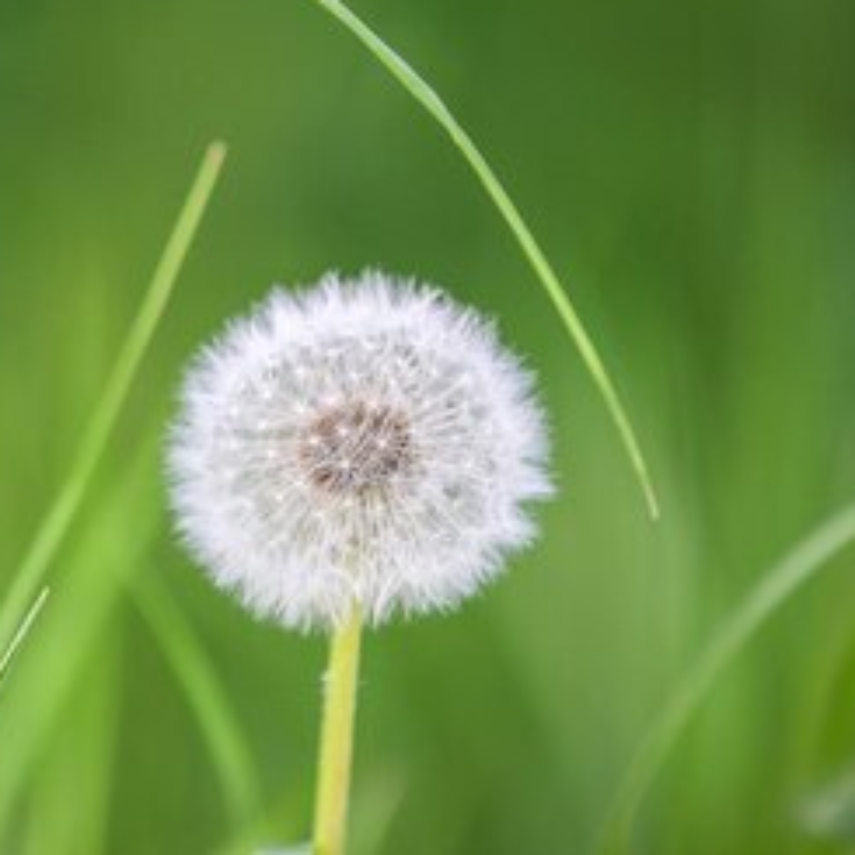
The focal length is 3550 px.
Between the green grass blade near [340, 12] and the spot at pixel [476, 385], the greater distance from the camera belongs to the spot at pixel [476, 385].
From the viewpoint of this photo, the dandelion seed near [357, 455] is 16.8 in away.
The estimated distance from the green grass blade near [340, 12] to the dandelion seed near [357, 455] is 3.1 in.
